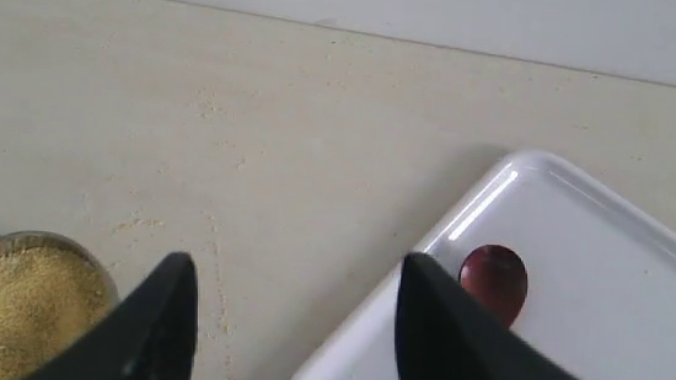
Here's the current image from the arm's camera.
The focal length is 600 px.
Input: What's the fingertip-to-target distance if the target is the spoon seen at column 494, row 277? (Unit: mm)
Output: The fingertips are 301 mm from the spoon seen at column 494, row 277.
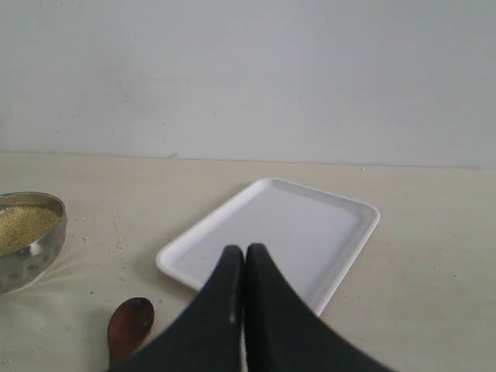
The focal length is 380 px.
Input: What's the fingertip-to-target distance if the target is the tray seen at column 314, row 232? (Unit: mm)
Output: The fingertips are 394 mm from the tray seen at column 314, row 232.
